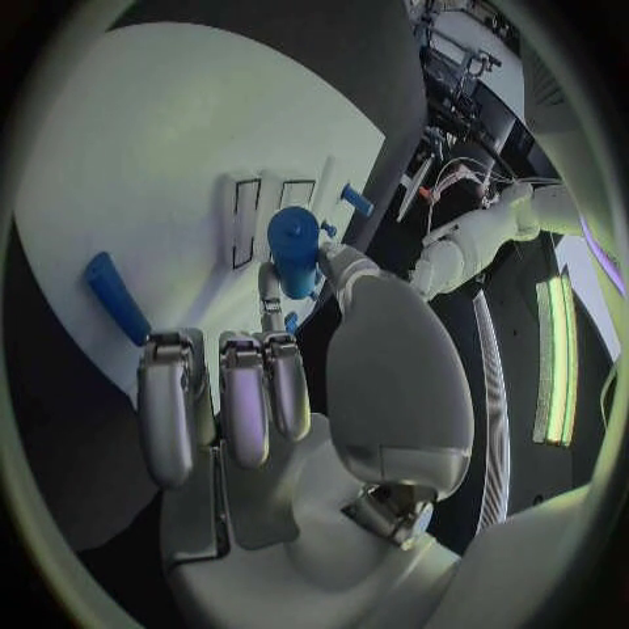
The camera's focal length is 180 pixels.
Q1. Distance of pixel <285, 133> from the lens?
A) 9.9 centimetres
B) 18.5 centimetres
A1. A

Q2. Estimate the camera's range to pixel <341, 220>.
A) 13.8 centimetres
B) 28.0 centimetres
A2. B

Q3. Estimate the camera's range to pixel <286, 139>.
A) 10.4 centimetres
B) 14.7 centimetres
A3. A

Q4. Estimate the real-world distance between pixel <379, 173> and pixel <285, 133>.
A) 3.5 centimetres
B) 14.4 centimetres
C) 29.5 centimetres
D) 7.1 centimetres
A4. C

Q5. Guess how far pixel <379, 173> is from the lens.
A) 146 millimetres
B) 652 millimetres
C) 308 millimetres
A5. C

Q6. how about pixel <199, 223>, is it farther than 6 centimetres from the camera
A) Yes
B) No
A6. A

